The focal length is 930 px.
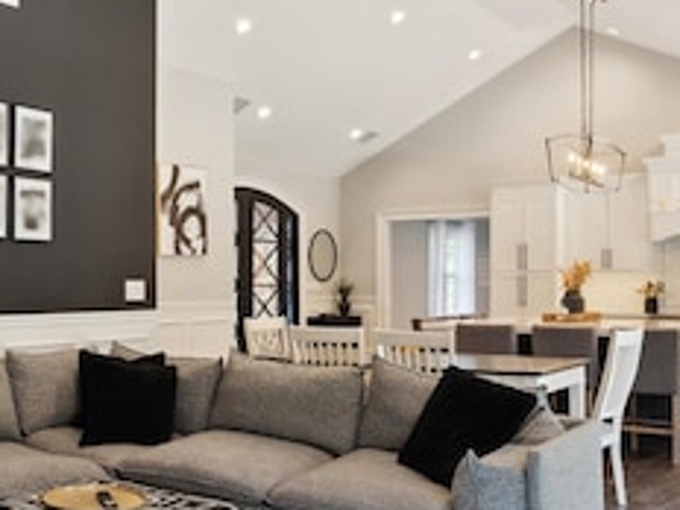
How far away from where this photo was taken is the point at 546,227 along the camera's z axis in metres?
11.0

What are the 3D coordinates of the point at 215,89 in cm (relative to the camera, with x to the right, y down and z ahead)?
(-110, -144, 805)

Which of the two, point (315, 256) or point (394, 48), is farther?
point (315, 256)

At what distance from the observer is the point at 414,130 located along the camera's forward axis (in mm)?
11999

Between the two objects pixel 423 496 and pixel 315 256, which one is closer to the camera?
pixel 423 496

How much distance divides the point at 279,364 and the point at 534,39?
7381mm

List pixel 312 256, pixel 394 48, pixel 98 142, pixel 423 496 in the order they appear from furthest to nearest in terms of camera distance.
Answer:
pixel 312 256, pixel 394 48, pixel 98 142, pixel 423 496

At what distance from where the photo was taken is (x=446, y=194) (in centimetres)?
1179

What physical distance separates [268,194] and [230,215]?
9.00 feet

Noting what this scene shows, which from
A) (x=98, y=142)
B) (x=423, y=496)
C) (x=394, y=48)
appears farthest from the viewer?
(x=394, y=48)

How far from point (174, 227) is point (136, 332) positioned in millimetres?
1604

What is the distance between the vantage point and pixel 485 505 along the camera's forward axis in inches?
135

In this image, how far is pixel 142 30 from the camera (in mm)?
5994

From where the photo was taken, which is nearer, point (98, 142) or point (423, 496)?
point (423, 496)

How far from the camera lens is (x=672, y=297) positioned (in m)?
10.7

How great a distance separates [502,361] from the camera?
517cm

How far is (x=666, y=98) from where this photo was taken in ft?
35.2

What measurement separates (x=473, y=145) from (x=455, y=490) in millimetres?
8556

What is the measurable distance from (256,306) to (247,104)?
2.77 meters

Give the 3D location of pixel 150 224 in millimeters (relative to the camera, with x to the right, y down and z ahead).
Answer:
(-1262, -206, 6067)

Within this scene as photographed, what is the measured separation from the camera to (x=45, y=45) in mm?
5255

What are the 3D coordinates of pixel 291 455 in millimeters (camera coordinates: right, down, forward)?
(-233, 906, 4231)

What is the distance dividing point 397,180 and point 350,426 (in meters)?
7.88
